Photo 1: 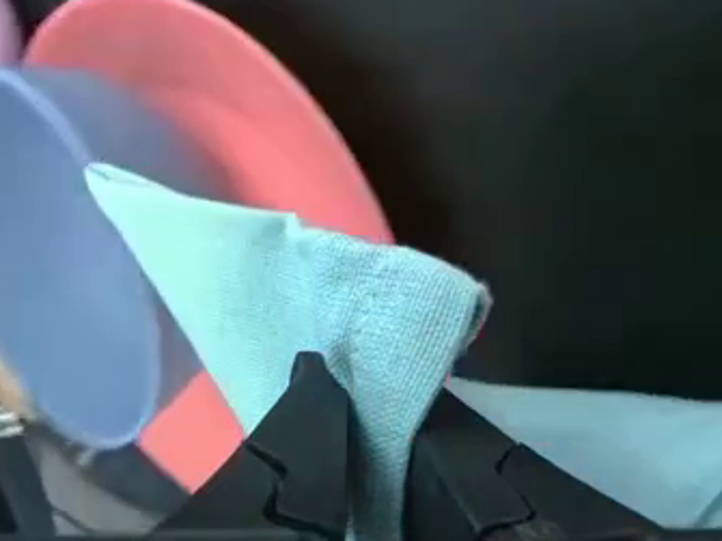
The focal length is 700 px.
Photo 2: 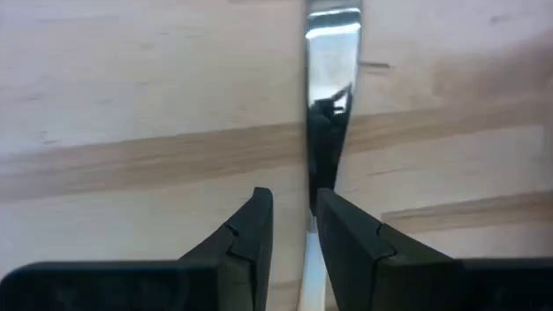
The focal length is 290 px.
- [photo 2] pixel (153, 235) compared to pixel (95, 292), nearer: pixel (95, 292)
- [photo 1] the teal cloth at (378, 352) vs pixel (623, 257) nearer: teal cloth at (378, 352)
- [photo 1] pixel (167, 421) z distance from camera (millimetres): 380
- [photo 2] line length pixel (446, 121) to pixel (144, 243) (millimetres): 158
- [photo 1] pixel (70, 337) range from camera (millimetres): 316
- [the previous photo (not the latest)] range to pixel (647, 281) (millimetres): 207
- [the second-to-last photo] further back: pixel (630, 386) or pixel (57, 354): pixel (57, 354)
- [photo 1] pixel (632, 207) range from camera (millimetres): 202
